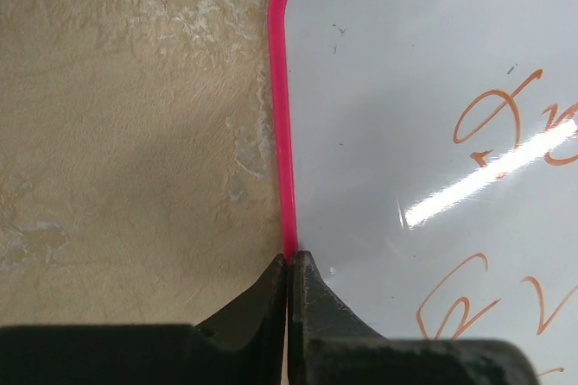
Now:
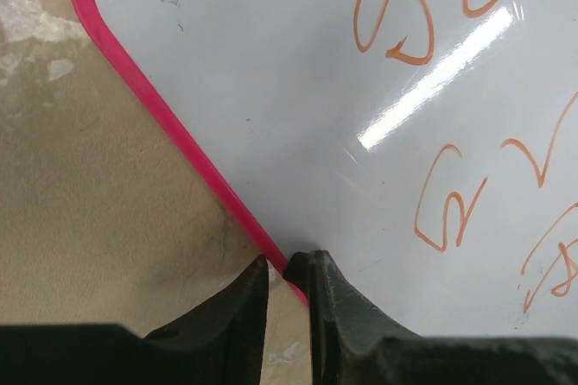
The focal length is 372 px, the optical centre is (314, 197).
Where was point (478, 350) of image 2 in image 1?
on the gripper
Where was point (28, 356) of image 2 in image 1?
on the gripper
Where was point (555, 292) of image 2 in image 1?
out of view
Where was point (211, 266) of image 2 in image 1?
hidden
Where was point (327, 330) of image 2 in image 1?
on the gripper
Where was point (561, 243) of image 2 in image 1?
out of view
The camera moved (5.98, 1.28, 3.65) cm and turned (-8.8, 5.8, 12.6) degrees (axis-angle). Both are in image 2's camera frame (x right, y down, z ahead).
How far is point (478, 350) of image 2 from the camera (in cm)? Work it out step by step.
In image 1: it moves with the camera, so can't triangulate
Depth by eye: about 3.3 cm
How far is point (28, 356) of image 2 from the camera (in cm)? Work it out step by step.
In image 1: it moves with the camera, so can't triangulate
Depth by eye: about 3.2 cm
